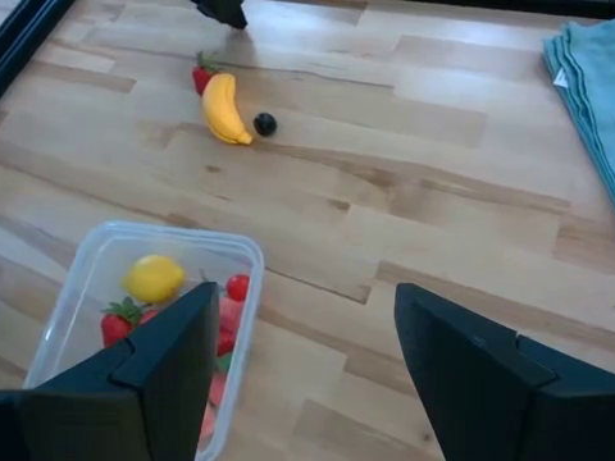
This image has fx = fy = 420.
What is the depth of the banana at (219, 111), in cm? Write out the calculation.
True size: about 3.4 cm
Edge pixels: (205, 116), (236, 107)
Size in pixels = sqrt((236 - 205)^2 + (116 - 107)^2) = 32 px
Distance = focal length * true size / size in pixels = 420 * 3.4 / 32 = 44.6 cm
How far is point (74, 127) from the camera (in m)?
0.525
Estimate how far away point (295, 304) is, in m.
0.369
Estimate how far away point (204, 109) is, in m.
0.455
